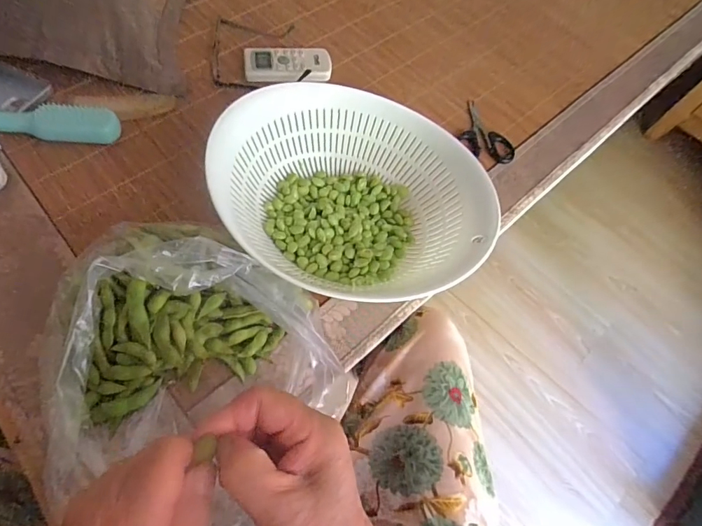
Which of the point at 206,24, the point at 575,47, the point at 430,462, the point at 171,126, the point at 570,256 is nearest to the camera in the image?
the point at 430,462

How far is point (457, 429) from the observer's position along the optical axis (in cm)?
44.5

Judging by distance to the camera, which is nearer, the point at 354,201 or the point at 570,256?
the point at 354,201

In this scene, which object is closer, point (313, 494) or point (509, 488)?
point (313, 494)

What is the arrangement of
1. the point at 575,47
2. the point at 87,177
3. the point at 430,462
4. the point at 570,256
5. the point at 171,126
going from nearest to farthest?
the point at 430,462 → the point at 87,177 → the point at 171,126 → the point at 575,47 → the point at 570,256

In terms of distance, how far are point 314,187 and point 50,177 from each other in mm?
317

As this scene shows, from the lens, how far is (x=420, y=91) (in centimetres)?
64.1

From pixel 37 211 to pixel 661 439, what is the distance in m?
1.251

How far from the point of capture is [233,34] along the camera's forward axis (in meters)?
0.639

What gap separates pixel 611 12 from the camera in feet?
2.651

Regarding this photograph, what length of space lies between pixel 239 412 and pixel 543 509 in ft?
2.866

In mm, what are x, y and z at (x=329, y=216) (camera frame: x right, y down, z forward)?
(-26, -51, 460)

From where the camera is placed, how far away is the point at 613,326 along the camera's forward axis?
3.533 ft

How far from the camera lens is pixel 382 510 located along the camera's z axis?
411mm

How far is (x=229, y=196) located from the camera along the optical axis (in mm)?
407

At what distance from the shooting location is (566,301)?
1.097 m

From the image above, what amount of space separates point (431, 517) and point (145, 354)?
30.4 cm

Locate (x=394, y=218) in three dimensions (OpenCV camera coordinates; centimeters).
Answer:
(4.7, -5.1, 48.7)

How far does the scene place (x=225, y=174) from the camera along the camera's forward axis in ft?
1.339

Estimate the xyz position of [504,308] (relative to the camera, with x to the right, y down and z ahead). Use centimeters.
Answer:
(36.1, 10.8, 104.8)

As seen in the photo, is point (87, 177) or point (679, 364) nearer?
point (87, 177)

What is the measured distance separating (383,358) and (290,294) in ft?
0.510

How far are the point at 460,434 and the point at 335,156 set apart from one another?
0.341 m
